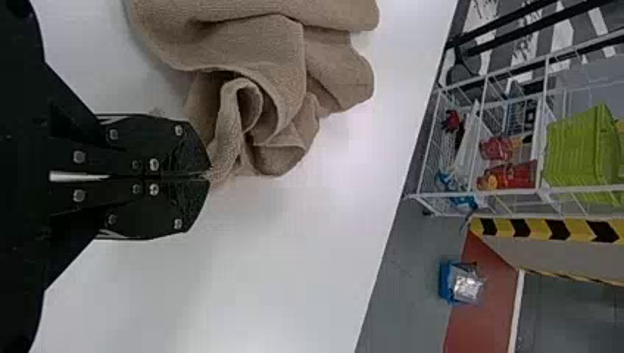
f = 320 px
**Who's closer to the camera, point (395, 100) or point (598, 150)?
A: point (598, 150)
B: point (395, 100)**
B

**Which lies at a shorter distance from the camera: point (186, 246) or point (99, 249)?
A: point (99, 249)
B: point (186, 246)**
A

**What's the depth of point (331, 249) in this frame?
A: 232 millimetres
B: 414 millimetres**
B

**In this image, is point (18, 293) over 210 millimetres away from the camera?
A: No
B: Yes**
A

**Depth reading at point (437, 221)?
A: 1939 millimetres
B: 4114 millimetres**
A

